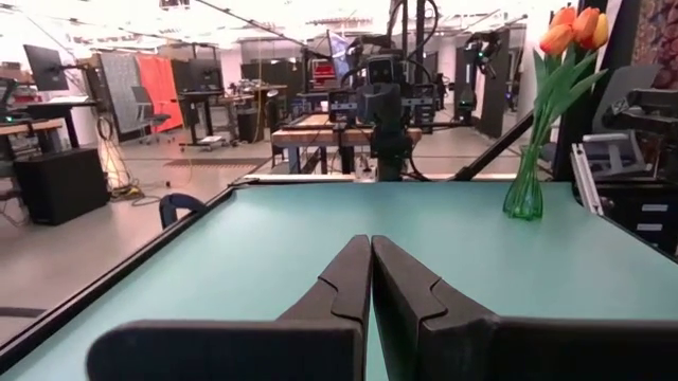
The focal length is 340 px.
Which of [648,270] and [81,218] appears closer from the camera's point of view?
[648,270]

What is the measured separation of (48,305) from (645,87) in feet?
12.550

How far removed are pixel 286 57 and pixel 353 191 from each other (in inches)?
196.09

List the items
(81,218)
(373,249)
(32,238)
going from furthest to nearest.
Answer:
(81,218) > (32,238) > (373,249)

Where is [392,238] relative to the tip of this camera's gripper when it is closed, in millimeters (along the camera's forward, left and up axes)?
(434, -71, -52)

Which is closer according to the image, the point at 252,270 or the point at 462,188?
the point at 252,270

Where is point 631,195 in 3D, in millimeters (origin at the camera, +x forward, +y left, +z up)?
(690, -591, -4)

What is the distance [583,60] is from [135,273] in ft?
2.325

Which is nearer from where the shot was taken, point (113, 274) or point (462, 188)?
point (113, 274)

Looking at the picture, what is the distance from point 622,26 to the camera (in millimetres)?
2648

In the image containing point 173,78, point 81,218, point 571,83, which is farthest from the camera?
point 173,78

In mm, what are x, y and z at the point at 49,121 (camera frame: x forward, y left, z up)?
(3205, 2756, 684)

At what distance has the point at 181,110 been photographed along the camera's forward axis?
220.58 inches

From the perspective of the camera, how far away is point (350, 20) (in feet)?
16.215

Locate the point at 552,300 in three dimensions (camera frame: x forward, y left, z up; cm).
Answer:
(38.3, -23.8, -12.0)

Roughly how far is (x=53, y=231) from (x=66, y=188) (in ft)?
1.273

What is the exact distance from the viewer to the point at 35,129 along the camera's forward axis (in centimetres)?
300.6

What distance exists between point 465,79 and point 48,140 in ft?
12.238

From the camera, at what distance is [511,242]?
51.5 cm

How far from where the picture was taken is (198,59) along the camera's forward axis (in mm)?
5269

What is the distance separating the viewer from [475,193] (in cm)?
72.0

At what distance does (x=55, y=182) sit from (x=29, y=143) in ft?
1.915

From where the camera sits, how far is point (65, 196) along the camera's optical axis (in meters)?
2.979

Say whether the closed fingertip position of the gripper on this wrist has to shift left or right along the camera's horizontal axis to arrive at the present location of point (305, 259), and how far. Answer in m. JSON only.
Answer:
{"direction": "left", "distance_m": 0.061}

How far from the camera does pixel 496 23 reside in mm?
4582

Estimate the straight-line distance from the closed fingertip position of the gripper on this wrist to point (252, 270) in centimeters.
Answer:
38.9

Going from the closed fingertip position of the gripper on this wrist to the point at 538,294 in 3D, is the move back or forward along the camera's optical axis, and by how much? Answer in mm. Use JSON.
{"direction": "forward", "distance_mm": 285}
